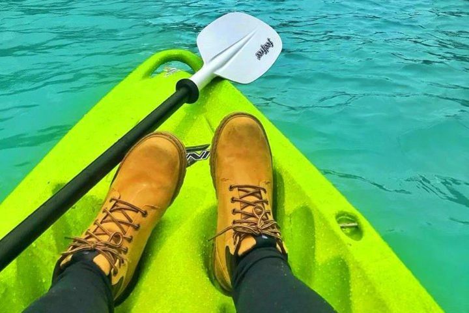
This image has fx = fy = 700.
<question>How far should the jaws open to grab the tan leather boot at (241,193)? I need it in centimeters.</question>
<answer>Close to 9.2 centimeters.</answer>
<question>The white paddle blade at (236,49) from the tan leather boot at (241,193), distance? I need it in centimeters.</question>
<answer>Best guess: 58.2 centimeters.</answer>
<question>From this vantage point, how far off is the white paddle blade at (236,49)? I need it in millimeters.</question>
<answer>1661 millimeters from the camera.</answer>
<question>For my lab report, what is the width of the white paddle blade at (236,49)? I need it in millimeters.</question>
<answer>That'd be about 172 millimeters.</answer>
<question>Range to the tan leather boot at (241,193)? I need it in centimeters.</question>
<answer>Around 117.3 centimeters.</answer>
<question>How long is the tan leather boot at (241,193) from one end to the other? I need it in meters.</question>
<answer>About 0.299 meters.</answer>
